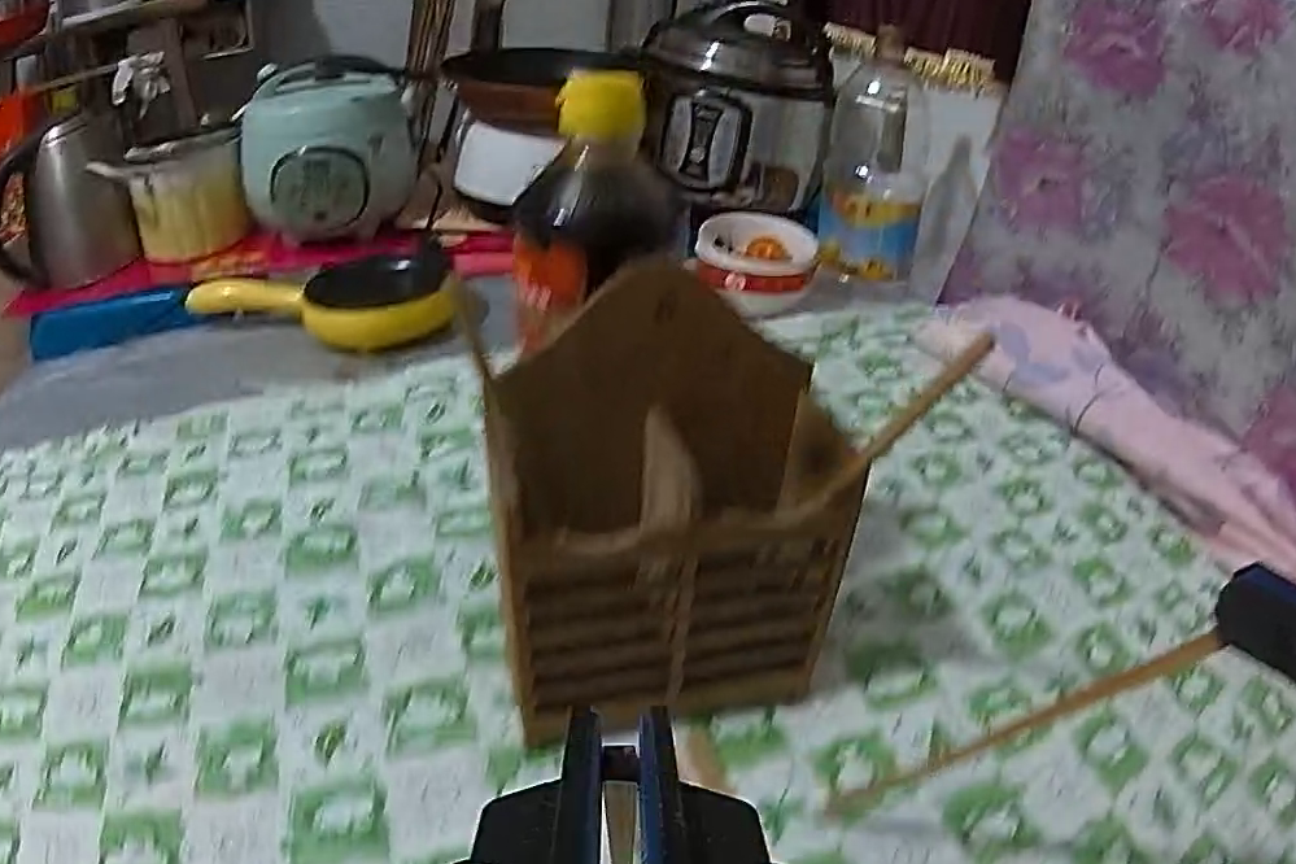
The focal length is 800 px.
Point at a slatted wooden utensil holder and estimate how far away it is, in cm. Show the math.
Position in the image: (670, 475)
Edges: (494, 516), (871, 466)
Size in pixels = sqrt((871 - 494)^2 + (516 - 466)^2) = 380 px
Real size ≈ 14.4 cm
Distance from the camera = focal length * real size / size in pixels = 800 * 14.4 / 380 = 30.3 cm
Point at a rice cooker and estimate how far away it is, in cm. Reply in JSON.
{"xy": [742, 77], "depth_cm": 83.0}
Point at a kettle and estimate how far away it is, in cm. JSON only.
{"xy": [79, 230], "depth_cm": 77.2}
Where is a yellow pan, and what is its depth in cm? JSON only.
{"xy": [367, 305], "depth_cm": 65.7}
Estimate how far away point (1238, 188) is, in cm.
43.8
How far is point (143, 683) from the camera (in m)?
0.361
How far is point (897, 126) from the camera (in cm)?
69.6
